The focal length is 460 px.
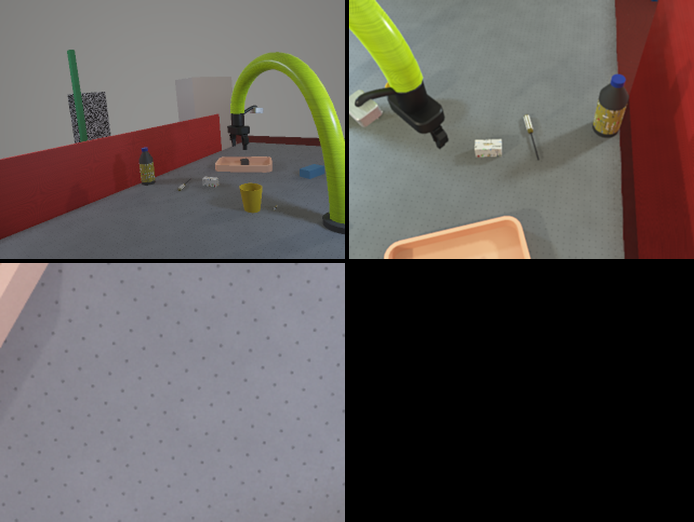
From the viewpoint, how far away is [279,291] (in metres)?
0.279

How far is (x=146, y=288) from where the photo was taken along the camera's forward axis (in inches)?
11.16

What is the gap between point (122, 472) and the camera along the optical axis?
29.0cm

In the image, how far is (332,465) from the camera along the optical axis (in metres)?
0.282
